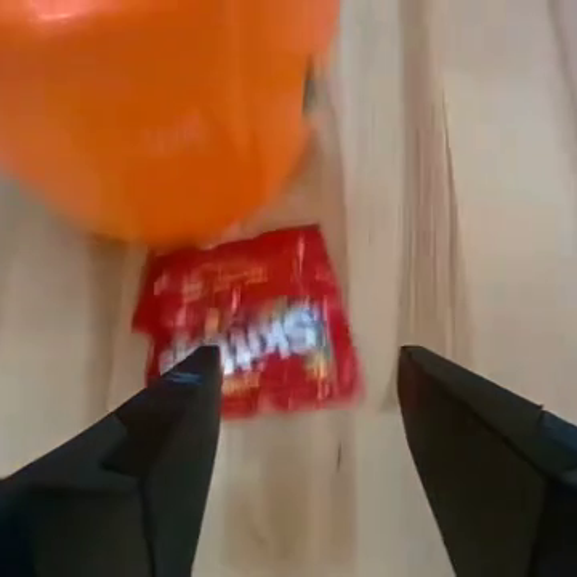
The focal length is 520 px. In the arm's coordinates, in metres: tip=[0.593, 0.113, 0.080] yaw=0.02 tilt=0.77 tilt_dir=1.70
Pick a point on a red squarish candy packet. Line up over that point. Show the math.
Red squarish candy packet: pixel (241, 297)
Where the gripper would land: (326, 425)
Offset right in the picture: about -0.027 m
Offset up in the picture: about 0.042 m
Picture right, in the arm's axes = (cos(yaw), sin(yaw)) = (cos(0.02), sin(0.02)) = (1.000, 0.020)
Picture up, in the arm's axes = (-sin(yaw), cos(yaw)) = (-0.020, 1.000)
Move = offset right * picture right + offset up * picture up = -0.027 * (1.000, 0.020) + 0.042 * (-0.020, 1.000) = (-0.028, 0.041) m
Target = tip + move = (0.593, 0.113) + (-0.028, 0.041) = (0.565, 0.154) m
Distance to move = sqrt((-0.028)^2 + 0.041^2) = 0.050 m
Lined up to begin with (within 0.02 m)? 0.050 >= 0.02, so no
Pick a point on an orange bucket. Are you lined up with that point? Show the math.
Orange bucket: pixel (127, 98)
Where the gripper would land: (326, 425)
Offset right in the picture: about -0.036 m
Offset up in the picture: about 0.048 m
Picture right, in the arm's axes = (cos(yaw), sin(yaw)) = (cos(0.02), sin(0.02)) = (1.000, 0.020)
Picture up, in the arm's axes = (-sin(yaw), cos(yaw)) = (-0.020, 1.000)
Move = offset right * picture right + offset up * picture up = -0.036 * (1.000, 0.020) + 0.048 * (-0.020, 1.000) = (-0.037, 0.047) m
Target = tip + move = (0.593, 0.113) + (-0.037, 0.047) = (0.556, 0.160) m
Distance to move = sqrt((-0.037)^2 + 0.047^2) = 0.060 m
Lined up (within 0.02 m)? 0.060 >= 0.02, so no
